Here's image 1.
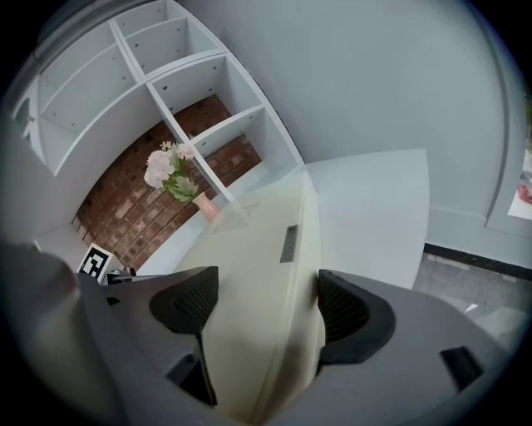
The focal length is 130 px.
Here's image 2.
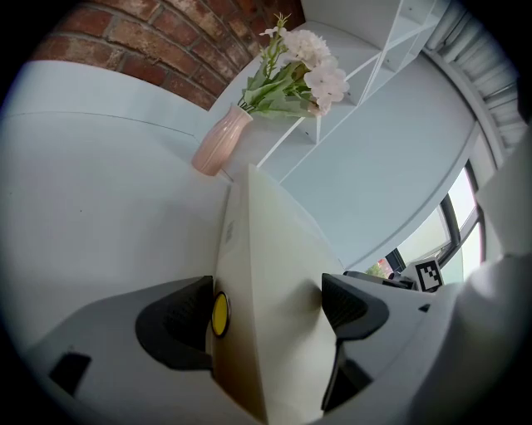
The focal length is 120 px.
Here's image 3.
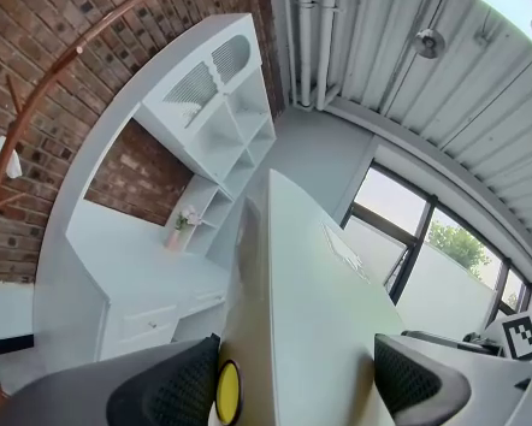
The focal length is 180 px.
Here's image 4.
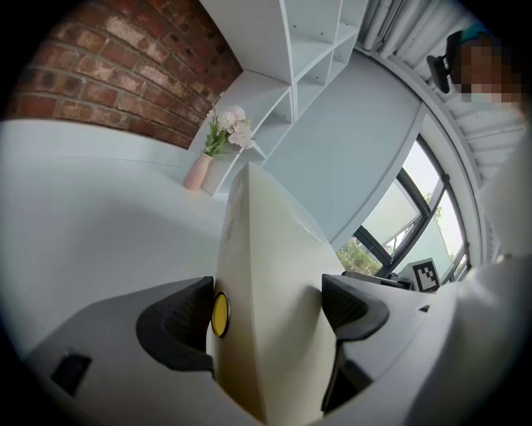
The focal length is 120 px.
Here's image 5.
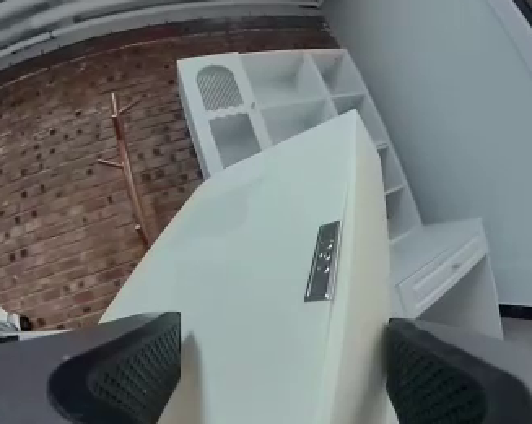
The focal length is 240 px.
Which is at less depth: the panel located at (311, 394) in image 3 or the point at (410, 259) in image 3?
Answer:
the panel located at (311, 394) in image 3
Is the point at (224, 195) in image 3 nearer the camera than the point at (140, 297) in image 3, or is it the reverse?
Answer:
the point at (140, 297) in image 3
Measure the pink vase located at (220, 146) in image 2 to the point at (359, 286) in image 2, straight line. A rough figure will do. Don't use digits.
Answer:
twenty-five centimetres
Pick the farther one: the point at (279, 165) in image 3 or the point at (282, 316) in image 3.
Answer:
the point at (279, 165) in image 3
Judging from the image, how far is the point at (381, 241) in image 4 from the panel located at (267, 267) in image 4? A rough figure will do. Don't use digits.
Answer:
one hundred ninety-three centimetres
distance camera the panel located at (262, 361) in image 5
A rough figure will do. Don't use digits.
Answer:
seven centimetres
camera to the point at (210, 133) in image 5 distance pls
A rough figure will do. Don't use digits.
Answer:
one hundred centimetres
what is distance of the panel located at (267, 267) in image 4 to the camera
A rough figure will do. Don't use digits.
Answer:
nine centimetres
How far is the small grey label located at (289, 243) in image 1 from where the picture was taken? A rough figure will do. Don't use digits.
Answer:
nine centimetres
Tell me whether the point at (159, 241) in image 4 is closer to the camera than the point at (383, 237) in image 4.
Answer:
yep
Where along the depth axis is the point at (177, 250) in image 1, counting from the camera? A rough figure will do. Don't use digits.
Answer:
forty-eight centimetres
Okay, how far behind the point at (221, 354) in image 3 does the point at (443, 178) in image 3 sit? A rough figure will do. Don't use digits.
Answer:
one hundred thirty-nine centimetres
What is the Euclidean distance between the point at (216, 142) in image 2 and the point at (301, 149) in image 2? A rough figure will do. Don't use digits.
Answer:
thirty-seven centimetres
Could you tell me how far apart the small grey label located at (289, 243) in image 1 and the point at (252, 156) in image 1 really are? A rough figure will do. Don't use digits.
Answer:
sixty-six centimetres
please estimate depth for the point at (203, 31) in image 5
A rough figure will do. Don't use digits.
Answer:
one hundred forty-three centimetres
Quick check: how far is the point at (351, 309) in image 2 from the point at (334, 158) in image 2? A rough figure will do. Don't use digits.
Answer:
seventy-nine centimetres
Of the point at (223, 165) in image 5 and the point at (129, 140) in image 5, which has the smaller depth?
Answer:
the point at (223, 165) in image 5
